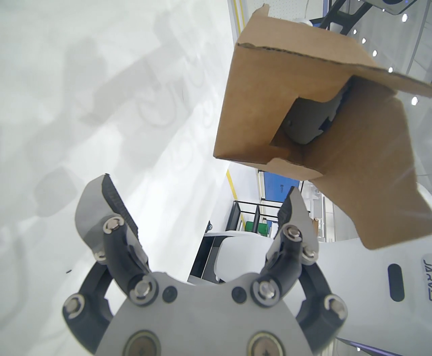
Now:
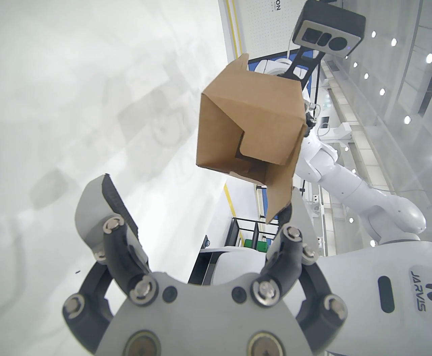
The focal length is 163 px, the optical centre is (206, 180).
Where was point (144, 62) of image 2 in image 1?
[131, 24]
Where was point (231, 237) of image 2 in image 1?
[232, 220]
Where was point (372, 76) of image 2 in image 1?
[380, 53]
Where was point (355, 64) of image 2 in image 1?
[363, 40]
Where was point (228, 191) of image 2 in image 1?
[230, 175]
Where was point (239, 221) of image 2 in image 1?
[240, 204]
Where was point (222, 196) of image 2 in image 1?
[223, 179]
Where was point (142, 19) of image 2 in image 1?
out of view
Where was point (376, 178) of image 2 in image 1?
hidden
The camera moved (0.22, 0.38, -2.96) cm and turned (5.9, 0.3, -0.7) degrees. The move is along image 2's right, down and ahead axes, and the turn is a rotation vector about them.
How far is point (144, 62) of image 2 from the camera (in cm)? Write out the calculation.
In image 1: (131, 24)
Lens distortion: too large to triangulate
Depth by eye ≈ 21.6 cm
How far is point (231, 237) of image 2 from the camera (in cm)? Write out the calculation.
In image 1: (232, 220)
Lens distortion: small
Without the rotation = (232, 220) rotated by (-5.9, -0.3, 0.7) degrees = (231, 239)
Disparity in y = 239 − 237 = 2 px, too small to triangulate
Depth by eye ≈ 251.8 cm
